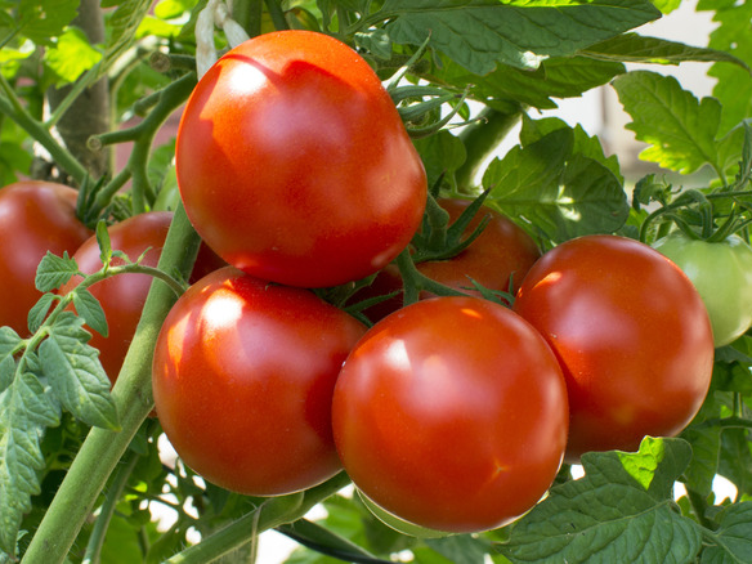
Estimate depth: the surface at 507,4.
37.1 centimeters.

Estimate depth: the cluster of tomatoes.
34.0 centimeters.

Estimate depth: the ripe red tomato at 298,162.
32.3 centimeters.

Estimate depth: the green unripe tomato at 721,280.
39.9 centimeters.

